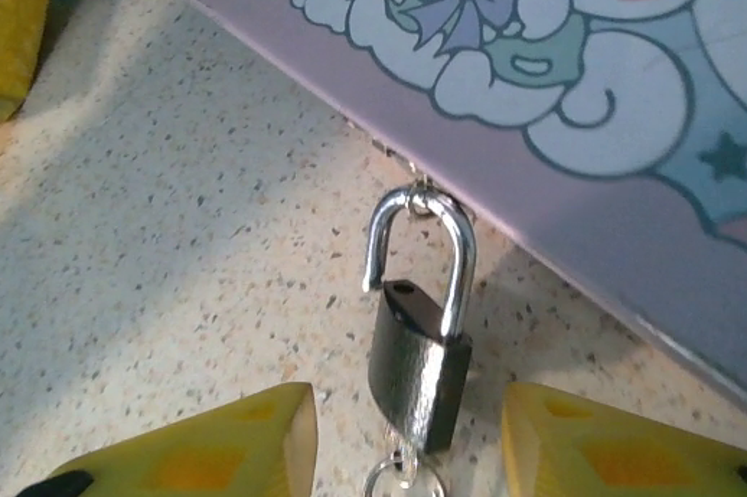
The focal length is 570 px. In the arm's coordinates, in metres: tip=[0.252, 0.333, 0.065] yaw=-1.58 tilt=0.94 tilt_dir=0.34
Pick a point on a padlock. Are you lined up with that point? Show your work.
Padlock: at (421, 345)
Spot straight below the gripper: (474, 418)
Offset right in the image: about -0.007 m
Offset up in the image: about 0.015 m
Image right, in the arm's axes = (cos(yaw), sin(yaw)) = (cos(-1.58), sin(-1.58)) = (-0.009, -1.000)
Image up, in the arm's axes = (-sin(yaw), cos(yaw)) = (1.000, -0.009)
Move = offset right * image right + offset up * image up = -0.007 * (-0.009, -1.000) + 0.015 * (1.000, -0.009) = (0.015, 0.007) m
Target = tip + move = (0.252, 0.333) + (0.015, 0.007) = (0.267, 0.340) m
Length of the move = sqrt(0.015^2 + 0.007^2) = 0.017 m
Lined up (within 0.02 m)? 0.017 < 0.02, so yes
